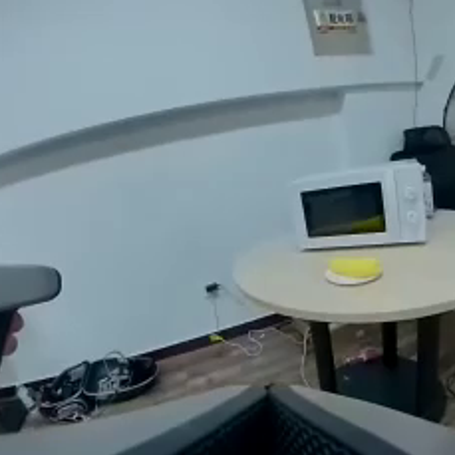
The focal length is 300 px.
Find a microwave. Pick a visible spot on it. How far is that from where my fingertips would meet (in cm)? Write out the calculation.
Where the fingertips would meet: pixel (253, 383), depth ~ 10.7 cm
Microwave: pixel (380, 205), depth ~ 91.2 cm
Ahead = object depth - fingertip depth = 91.2 - 10.7 = 80.5 cm
Right of the fingertips ~ 35.0 cm
Down from the fingertips ~ -17.1 cm
Total distance = sqrt(ahead**2 + right**2 + down**2) = sqrt(80.5**2 + 35.0**2 + (-17.1)**2) = 89.4 cm
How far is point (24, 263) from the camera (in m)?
1.524
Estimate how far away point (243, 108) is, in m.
1.724
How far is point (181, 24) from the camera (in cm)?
140.0
